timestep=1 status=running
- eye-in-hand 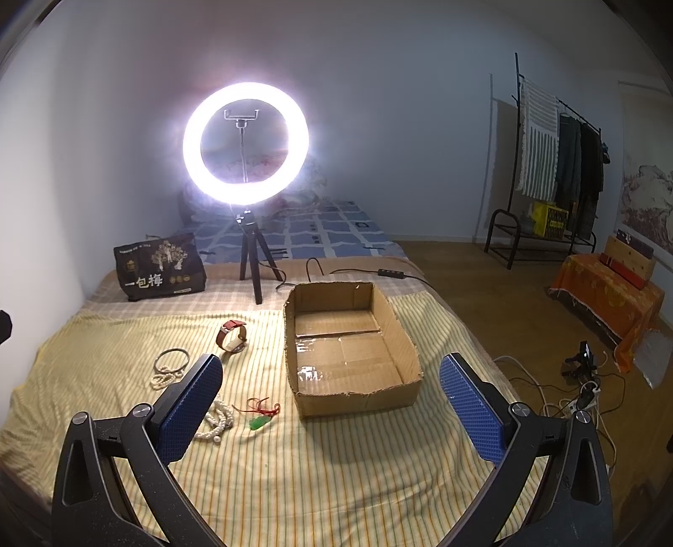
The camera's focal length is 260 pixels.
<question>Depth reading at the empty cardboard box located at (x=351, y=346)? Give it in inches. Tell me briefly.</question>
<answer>16.9 inches.</answer>
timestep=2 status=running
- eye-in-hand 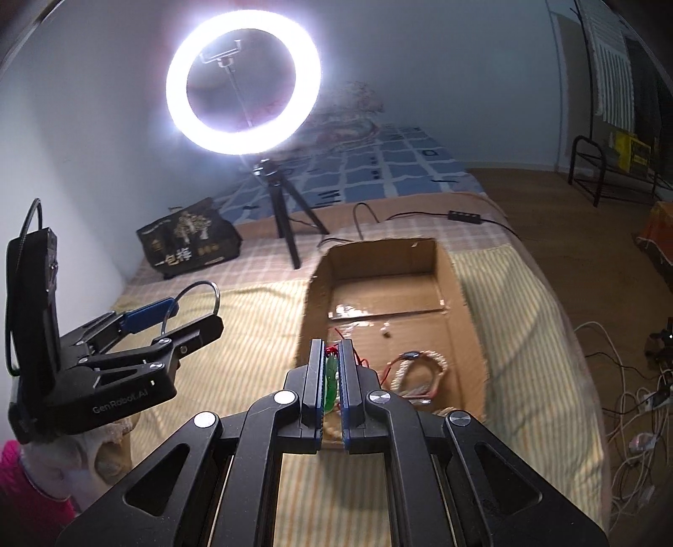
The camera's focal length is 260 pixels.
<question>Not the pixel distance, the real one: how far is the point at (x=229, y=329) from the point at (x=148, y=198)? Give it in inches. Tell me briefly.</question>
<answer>My estimate is 25.4 inches.</answer>
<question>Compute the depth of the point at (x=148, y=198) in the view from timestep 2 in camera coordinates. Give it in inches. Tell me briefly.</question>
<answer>Looks like 26.8 inches.</answer>
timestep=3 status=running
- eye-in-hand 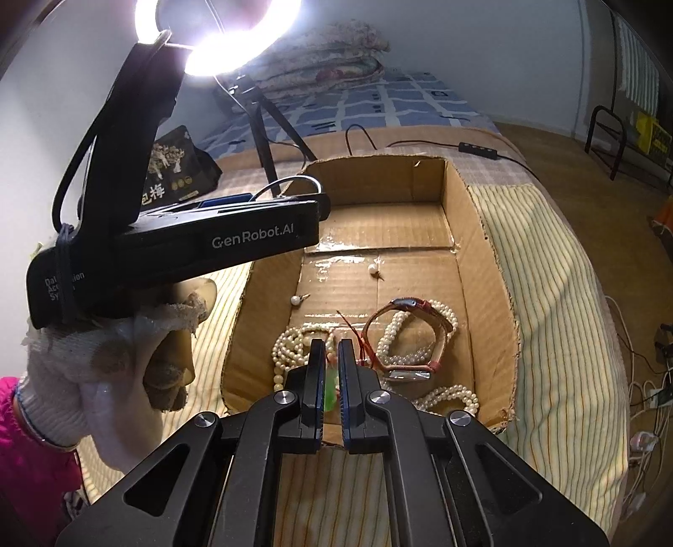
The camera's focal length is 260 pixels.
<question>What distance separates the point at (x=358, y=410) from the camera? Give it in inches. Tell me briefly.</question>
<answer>The depth is 3.0 inches.</answer>
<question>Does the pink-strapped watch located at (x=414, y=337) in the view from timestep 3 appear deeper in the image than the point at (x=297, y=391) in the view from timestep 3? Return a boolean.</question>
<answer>true</answer>
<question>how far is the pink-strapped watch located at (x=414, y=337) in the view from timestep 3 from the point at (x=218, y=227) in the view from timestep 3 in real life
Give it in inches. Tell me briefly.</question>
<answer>The distance is about 6.4 inches.</answer>
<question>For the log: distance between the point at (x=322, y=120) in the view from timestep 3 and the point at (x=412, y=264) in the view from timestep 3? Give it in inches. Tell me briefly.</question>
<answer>23.2 inches</answer>
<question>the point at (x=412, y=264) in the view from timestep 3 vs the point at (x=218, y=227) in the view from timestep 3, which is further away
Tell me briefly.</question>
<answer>The more distant is the point at (x=412, y=264) in the view from timestep 3.</answer>
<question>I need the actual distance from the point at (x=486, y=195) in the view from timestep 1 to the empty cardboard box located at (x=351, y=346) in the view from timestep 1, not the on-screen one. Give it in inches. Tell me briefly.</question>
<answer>About 82.5 inches.</answer>
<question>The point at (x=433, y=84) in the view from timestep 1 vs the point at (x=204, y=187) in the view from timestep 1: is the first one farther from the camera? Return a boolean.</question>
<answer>true</answer>
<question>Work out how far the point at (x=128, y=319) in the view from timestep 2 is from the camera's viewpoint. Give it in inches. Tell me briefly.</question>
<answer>The point at (x=128, y=319) in the view from timestep 2 sits about 6.5 inches away.</answer>
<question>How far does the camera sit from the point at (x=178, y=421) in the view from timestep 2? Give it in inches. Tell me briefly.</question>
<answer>Maybe 10.8 inches.</answer>
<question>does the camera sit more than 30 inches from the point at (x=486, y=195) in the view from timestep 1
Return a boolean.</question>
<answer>true</answer>
